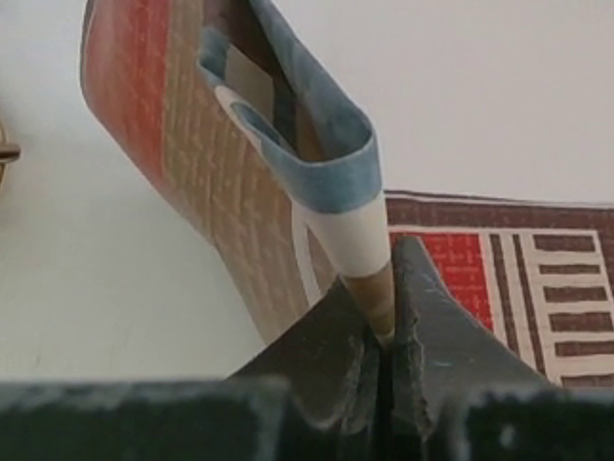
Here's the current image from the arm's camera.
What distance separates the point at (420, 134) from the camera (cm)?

58.5 cm

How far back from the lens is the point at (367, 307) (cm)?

10.4 cm

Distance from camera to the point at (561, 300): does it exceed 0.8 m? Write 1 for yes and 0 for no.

0

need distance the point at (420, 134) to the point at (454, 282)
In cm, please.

12.5 cm

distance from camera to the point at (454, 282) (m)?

0.539 m

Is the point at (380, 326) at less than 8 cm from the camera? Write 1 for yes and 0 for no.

0

